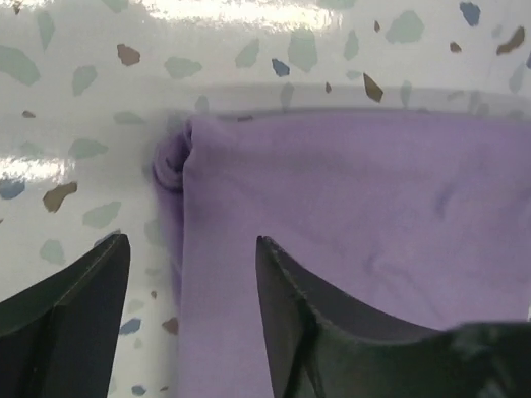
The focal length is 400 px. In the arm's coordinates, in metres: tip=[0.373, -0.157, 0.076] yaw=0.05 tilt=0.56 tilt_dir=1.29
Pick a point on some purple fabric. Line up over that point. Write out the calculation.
Purple fabric: pixel (404, 206)
Where the gripper would land: (174, 197)
Offset right in the image ≈ 0.127 m
Offset up in the image ≈ -0.012 m
Image right, in the arm's axes = (cos(yaw), sin(yaw)) = (cos(0.05), sin(0.05)) = (0.999, 0.050)
Image up, in the arm's axes = (-sin(yaw), cos(yaw)) = (-0.050, 0.999)
Move = offset right × image right + offset up × image up = 0.127 × (0.999, 0.050) + (-0.012) × (-0.050, 0.999) = (0.127, -0.006) m
Target = tip + move = (0.373, -0.157) + (0.127, -0.006) = (0.500, -0.163) m
Distance to move = √(0.127² + (-0.006)²) = 0.127 m
Lined up to begin with (within 0.02 m)? 0.127 ≥ 0.02, so no
